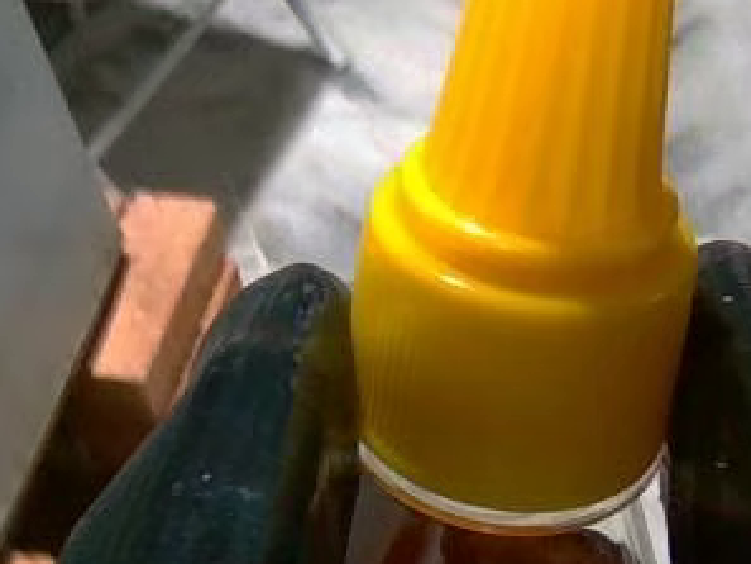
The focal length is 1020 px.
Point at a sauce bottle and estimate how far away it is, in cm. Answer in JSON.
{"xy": [524, 279], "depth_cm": 7.3}
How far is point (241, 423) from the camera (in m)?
0.068
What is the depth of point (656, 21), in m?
0.070
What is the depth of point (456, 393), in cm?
7.9
